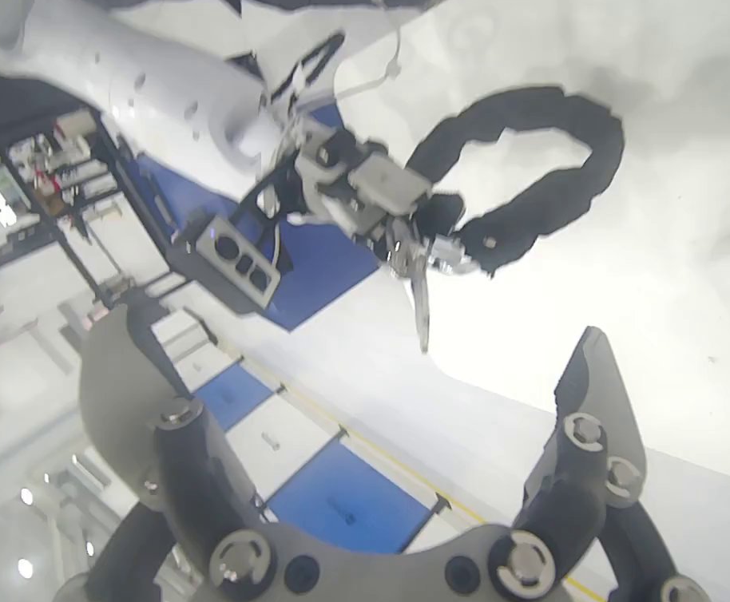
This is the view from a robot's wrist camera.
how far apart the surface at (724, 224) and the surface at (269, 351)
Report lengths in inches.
About 181.9 in.
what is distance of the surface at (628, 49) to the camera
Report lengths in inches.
About 11.7 in.
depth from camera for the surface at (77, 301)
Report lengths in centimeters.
About 616.4 cm.
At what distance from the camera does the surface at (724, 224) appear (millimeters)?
About 309 mm.
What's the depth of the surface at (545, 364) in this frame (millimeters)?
About 567 mm.
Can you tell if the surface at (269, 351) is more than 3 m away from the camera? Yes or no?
Yes.
